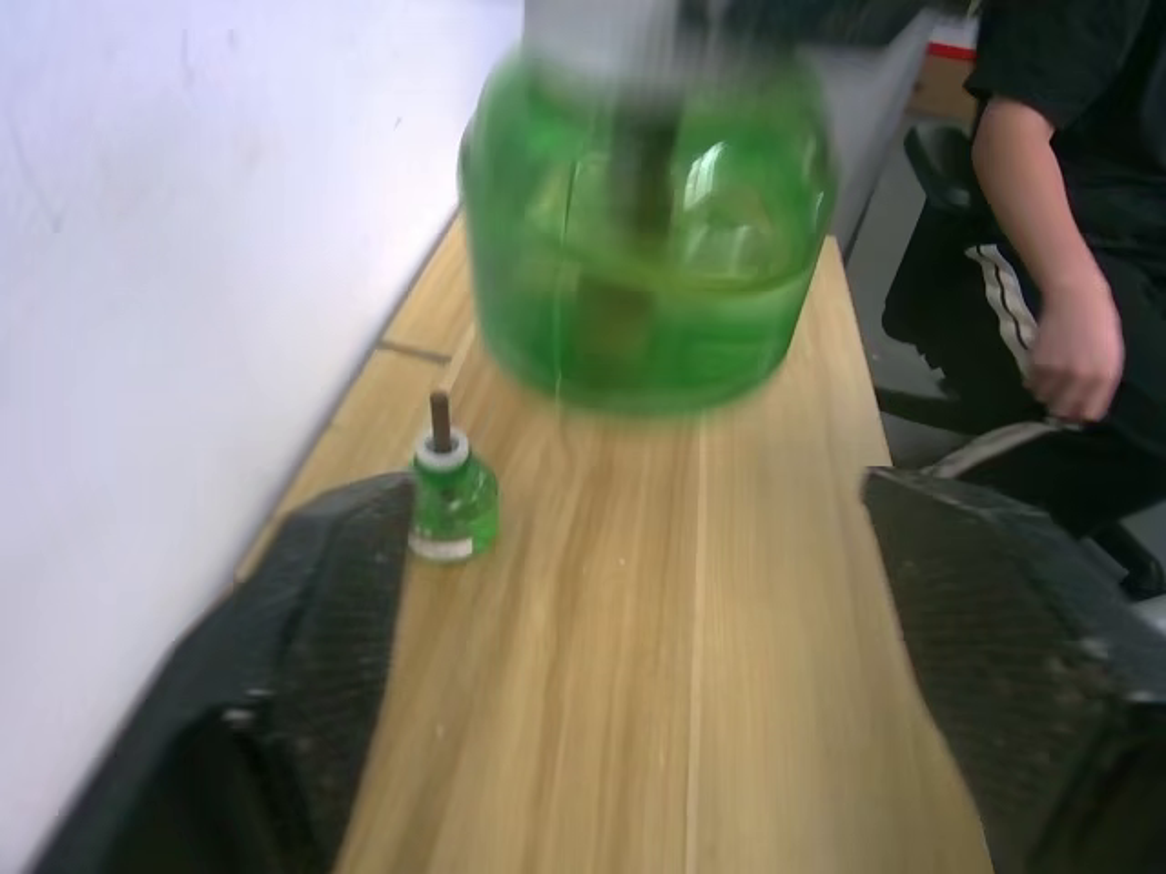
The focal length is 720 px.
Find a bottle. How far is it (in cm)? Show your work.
Pixel: (470, 519)
Opposite edges: (453, 562), (457, 429)
Apparent span = √((457 - 453)² + (562 - 429)²) = 133 px
Real span ≈ 5.7 cm
Depth = focal length · real span / apparent span = 720 · 5.7 / 133 = 30.9 cm
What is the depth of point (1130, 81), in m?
0.833
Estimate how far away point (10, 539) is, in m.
0.198
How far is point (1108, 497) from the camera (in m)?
0.845
